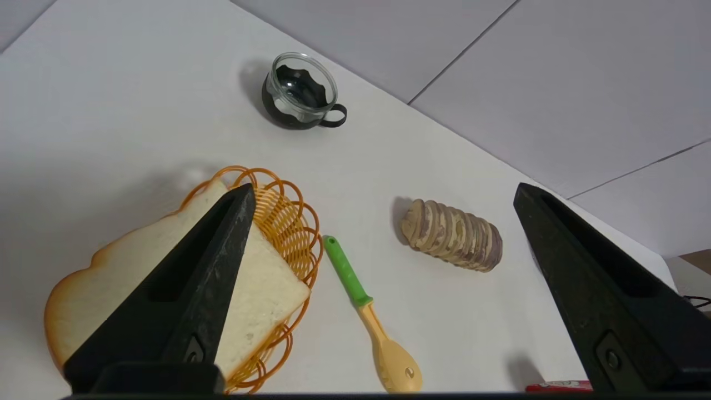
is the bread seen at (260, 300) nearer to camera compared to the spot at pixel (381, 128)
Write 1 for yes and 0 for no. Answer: 1
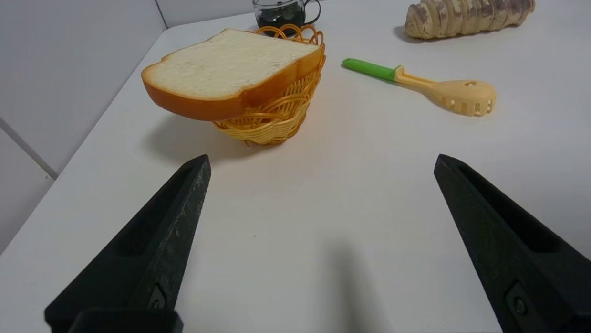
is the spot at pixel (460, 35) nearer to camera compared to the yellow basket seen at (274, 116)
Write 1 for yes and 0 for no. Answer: 0
